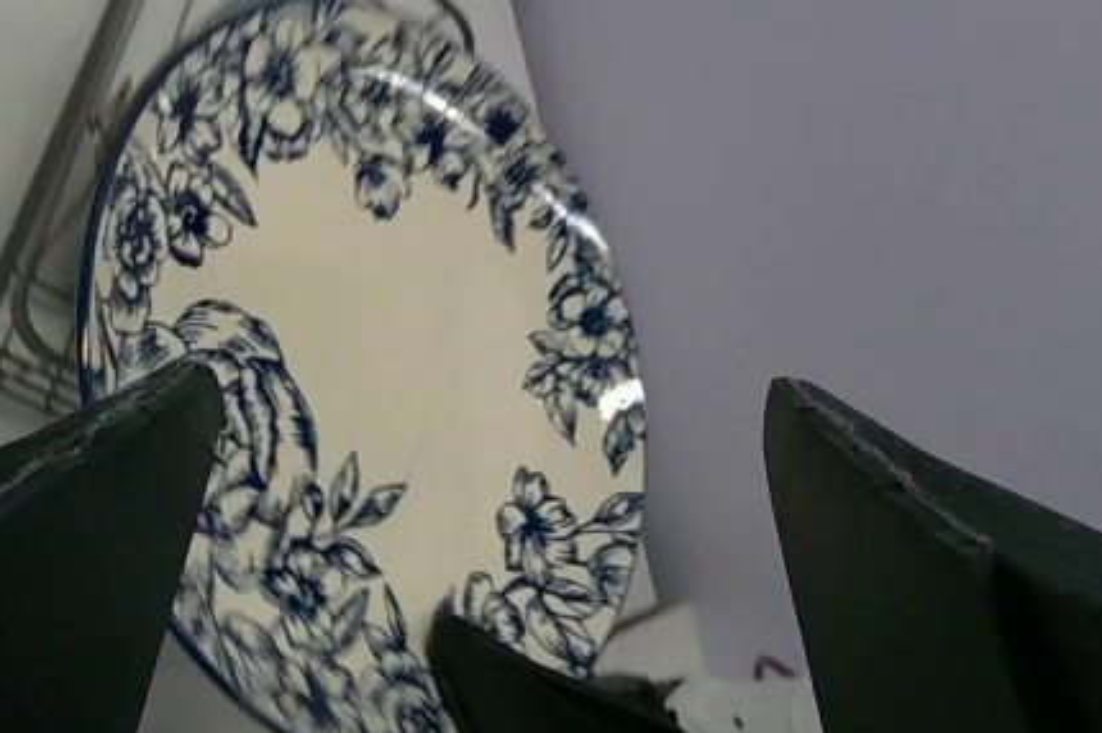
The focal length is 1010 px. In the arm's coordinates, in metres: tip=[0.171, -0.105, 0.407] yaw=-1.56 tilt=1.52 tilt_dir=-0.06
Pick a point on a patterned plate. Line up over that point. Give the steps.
Patterned plate: pixel (360, 395)
Where the gripper would land: left of the image
Error right in the image ~ 0.073 m
Error up in the image ~ 0.063 m
Image right, in the arm's axes = (cos(yaw), sin(yaw)) = (cos(-1.56), sin(-1.56)) = (0.011, -1.000)
Image up, in the arm's axes = (-sin(yaw), cos(yaw)) = (1.000, 0.011)
Move = error right * image right + error up * image up = 0.073 * (0.011, -1.000) + 0.063 * (1.000, 0.011) = (0.064, -0.072) m
Target = tip + move = (0.171, -0.105) + (0.064, -0.072) = (0.235, -0.177) m
Distance to move = sqrt(0.064**2 + (-0.072)**2) = 0.096 m
Already lined up (within 0.02 m)? 0.096 >= 0.02, so no
